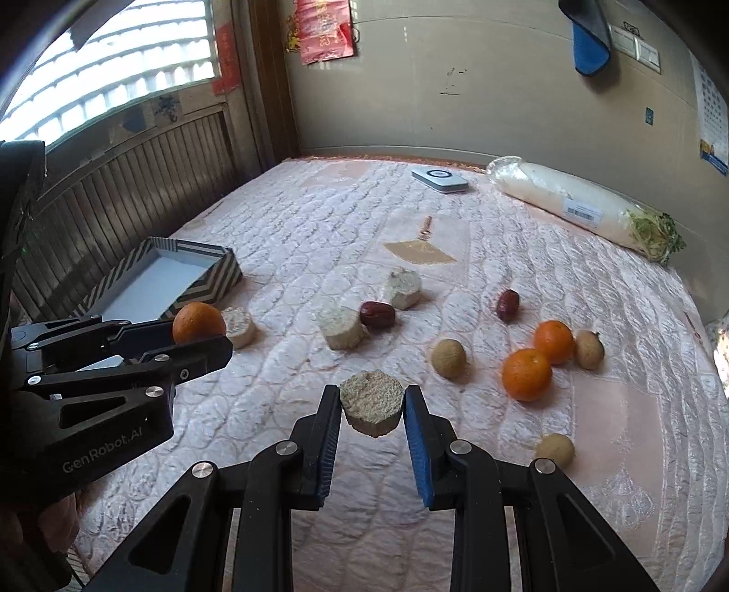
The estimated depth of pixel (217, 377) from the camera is 19.2 cm.
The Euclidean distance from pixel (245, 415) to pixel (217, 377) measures 4.5 cm.
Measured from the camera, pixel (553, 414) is 14.8 cm away.
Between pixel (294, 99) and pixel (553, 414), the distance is 94.9 cm.
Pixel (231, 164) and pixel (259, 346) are 64.8 cm apart.
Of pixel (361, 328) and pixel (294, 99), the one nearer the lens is pixel (361, 328).
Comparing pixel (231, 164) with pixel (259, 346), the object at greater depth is pixel (231, 164).
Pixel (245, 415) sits 16.9 cm from the camera.
